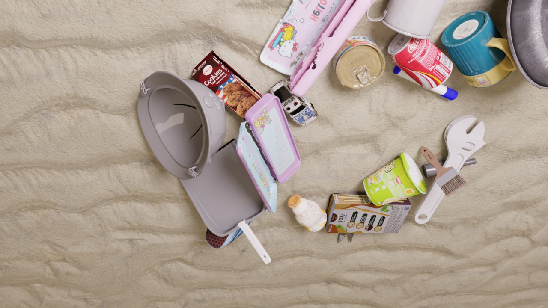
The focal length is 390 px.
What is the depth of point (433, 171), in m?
0.868
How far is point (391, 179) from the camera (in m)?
0.819
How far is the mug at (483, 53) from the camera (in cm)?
65.7
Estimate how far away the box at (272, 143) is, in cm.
75.2
